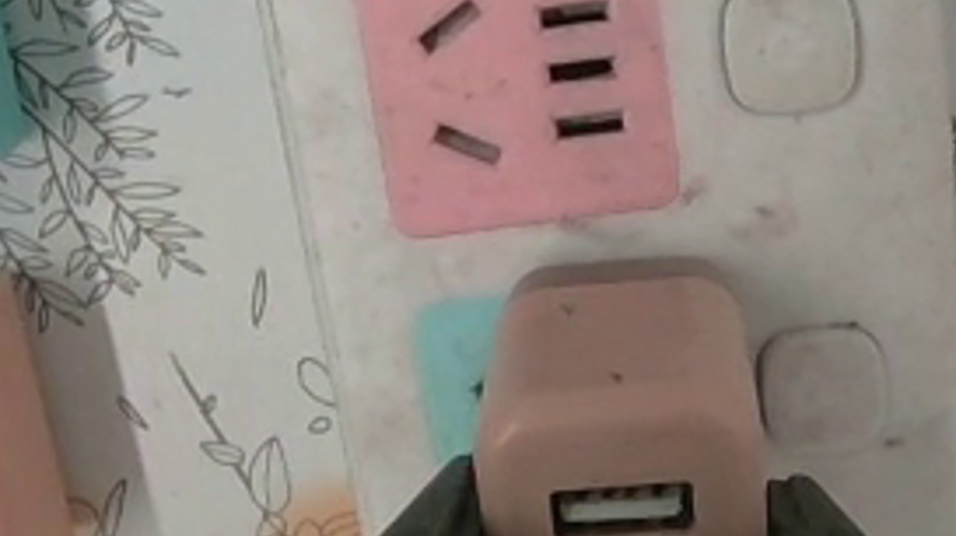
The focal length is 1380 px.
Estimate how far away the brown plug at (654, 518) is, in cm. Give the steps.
Physical span ≈ 2.5 cm
Edges: (489, 532), (765, 509)
Span in the image = √((765 - 489)² + (532 - 509)²) = 277 px
Distance from the camera = focal length × physical span / span in the image = 1380 × 2.5 / 277 = 12.5 cm
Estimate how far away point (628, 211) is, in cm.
16.2
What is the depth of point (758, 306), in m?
0.166
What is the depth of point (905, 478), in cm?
17.3
